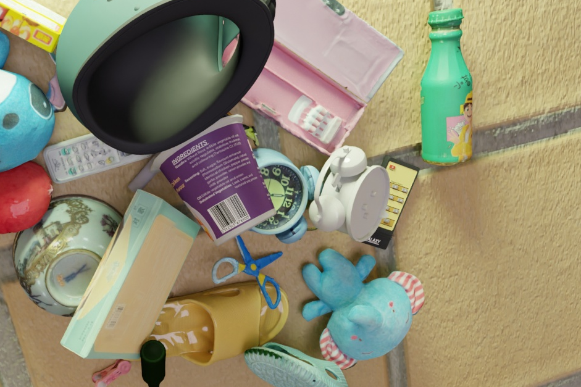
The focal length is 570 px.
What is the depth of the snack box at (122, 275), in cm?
69.0
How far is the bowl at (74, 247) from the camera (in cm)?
70.8
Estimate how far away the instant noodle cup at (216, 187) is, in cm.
67.8
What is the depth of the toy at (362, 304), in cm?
82.2
